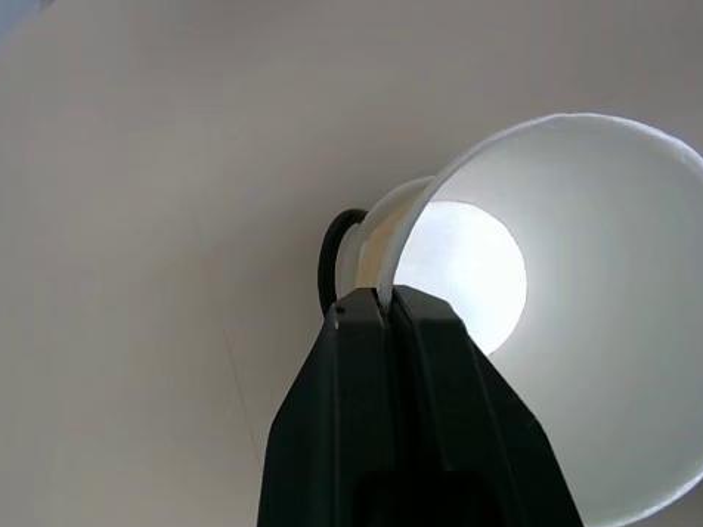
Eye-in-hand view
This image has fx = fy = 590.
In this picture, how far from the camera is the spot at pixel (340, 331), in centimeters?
Approx. 7.3 cm.
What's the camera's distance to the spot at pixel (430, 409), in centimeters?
Approx. 6.4 cm.
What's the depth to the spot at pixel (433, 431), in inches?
Approx. 2.4 in.
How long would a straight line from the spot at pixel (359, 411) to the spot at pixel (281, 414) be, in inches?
Approx. 0.4 in.
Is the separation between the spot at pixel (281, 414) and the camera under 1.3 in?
No.
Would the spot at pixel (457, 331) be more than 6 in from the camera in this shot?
No.
